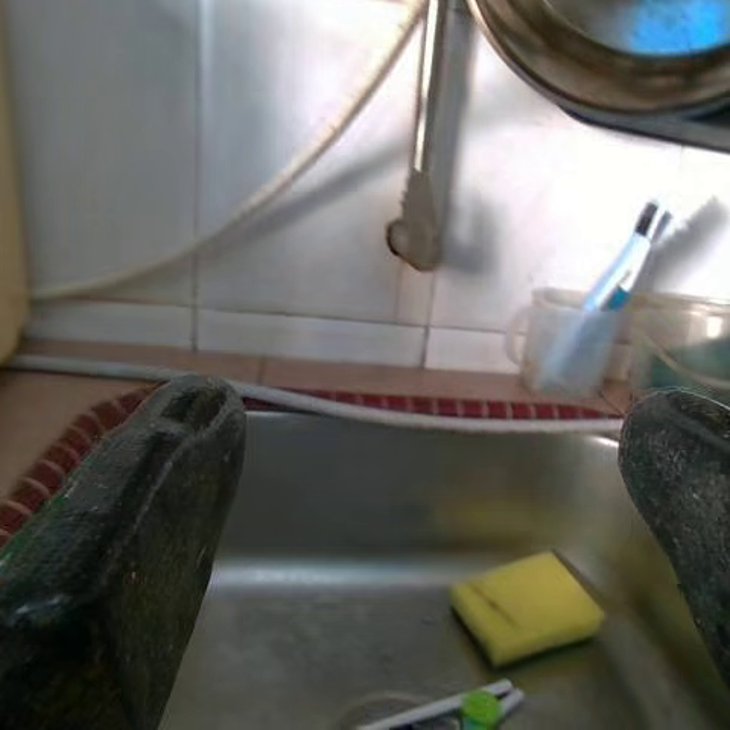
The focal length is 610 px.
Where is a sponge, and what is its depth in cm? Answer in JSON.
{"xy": [528, 606], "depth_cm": 45.3}
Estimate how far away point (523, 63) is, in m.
0.436
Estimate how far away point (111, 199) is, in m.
0.450
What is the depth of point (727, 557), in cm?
7.6
